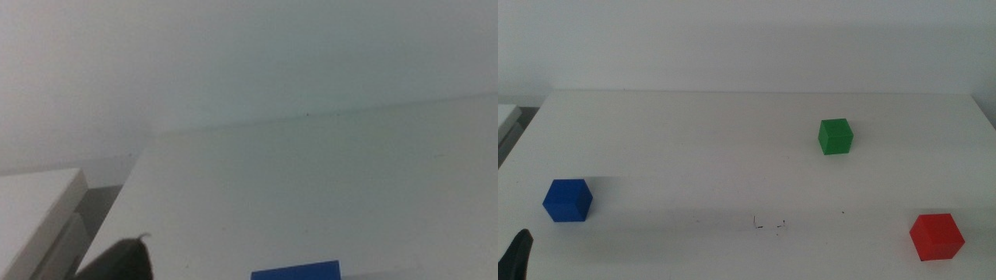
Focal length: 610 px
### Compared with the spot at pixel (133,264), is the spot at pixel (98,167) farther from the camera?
yes

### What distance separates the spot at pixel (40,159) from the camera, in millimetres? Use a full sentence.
The distance between the lens and the spot at pixel (40,159) is 710 millimeters.

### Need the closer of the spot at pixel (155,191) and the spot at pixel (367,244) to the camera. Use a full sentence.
Of the spot at pixel (155,191) and the spot at pixel (367,244), the shallower in depth is the spot at pixel (367,244).

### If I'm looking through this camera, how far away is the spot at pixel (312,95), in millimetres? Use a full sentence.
The spot at pixel (312,95) lies at roughly 635 millimeters from the camera.

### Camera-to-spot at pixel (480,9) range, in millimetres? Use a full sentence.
The spot at pixel (480,9) has a depth from the camera of 571 millimeters.

